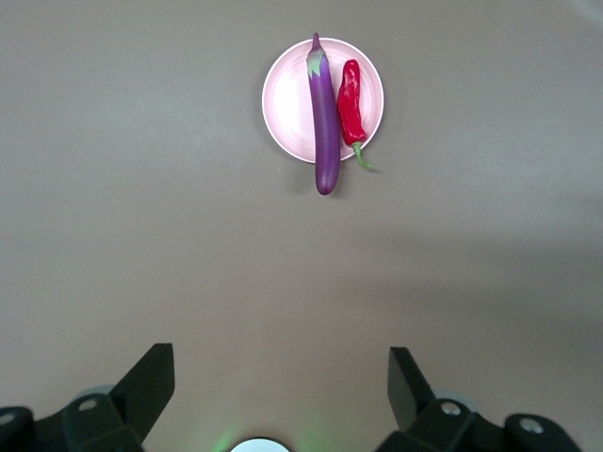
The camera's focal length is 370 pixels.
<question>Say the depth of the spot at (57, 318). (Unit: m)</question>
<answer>Roughly 0.685 meters from the viewpoint.</answer>
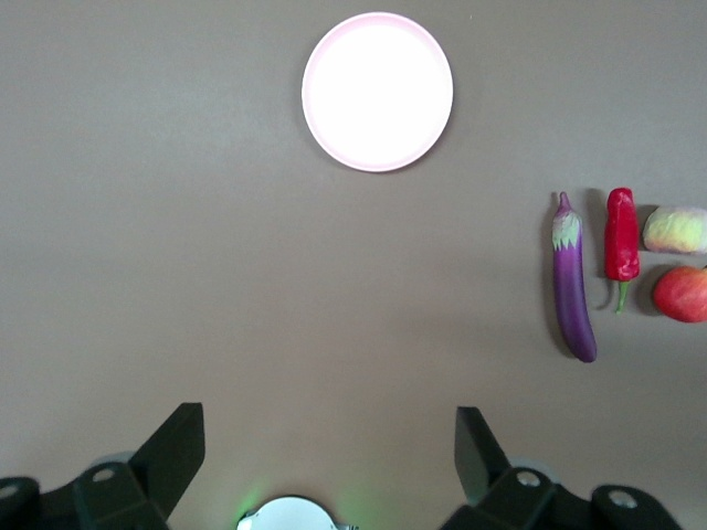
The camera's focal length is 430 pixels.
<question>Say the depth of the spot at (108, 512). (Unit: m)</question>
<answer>Roughly 0.091 meters from the viewpoint.</answer>
